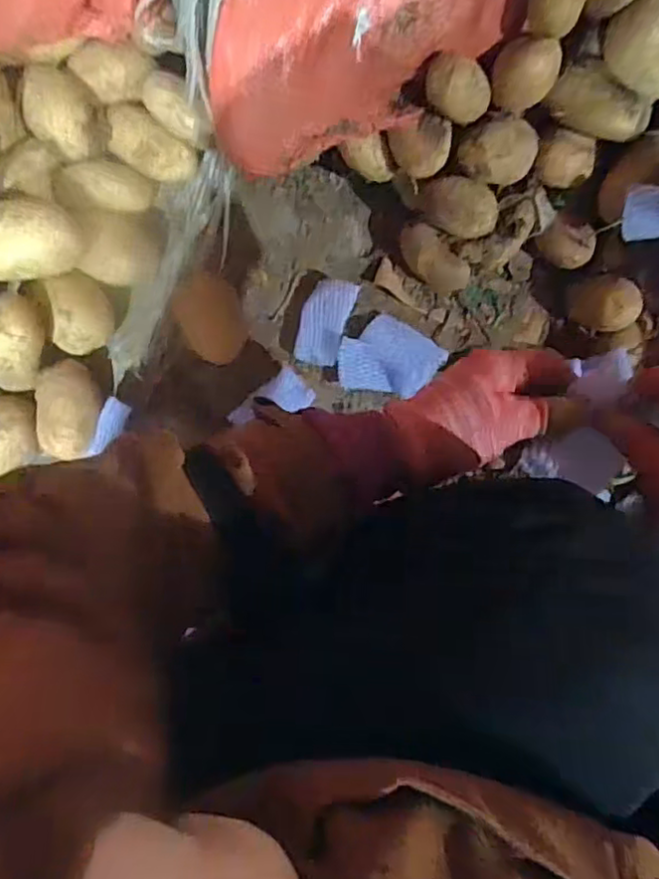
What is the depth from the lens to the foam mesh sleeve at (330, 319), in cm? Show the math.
Opposite edges: (338, 280), (308, 366)
Physical size across the line of sight ≈ 10.0 cm
Apparent size = √((338 - 308)² + (366 - 280)²) = 91 px
Focal length ≈ 640 px
Distance from the camera = focal length × physical size / apparent size = 640 × 10.0 / 91 = 70.3 cm
